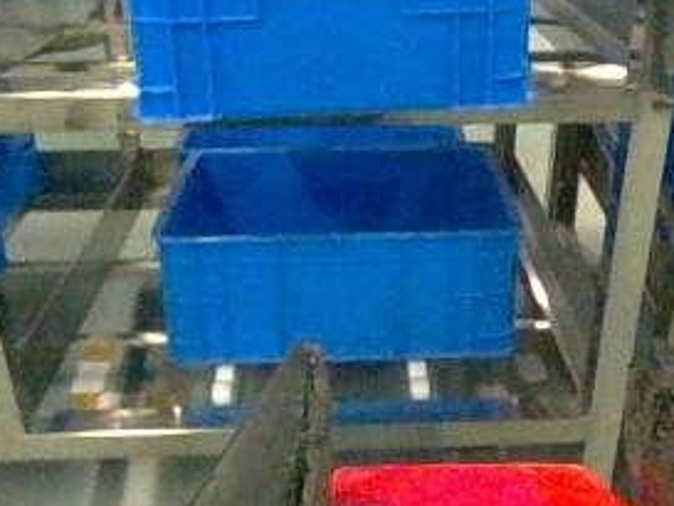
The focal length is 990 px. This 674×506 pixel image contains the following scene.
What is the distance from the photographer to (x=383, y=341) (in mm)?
1197

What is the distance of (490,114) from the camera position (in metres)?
0.86

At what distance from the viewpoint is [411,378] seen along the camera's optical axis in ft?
3.87

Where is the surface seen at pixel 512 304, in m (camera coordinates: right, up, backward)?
(0.206, -0.061, -1.172)

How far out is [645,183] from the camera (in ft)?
3.04

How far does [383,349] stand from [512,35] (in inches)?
20.76

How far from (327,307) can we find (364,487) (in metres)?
1.08

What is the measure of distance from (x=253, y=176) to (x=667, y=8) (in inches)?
28.51

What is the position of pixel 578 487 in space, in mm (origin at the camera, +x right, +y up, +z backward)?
(22, -21, -91)

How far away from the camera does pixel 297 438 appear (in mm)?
84

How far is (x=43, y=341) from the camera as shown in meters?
1.29

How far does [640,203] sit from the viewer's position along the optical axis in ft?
3.08

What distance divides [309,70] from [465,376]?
624 millimetres

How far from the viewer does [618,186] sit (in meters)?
0.94

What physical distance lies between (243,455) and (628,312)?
98.5 centimetres

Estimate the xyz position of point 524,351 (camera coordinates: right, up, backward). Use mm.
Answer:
(251, -132, -1338)

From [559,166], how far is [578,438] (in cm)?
67.4

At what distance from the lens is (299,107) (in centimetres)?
77.7
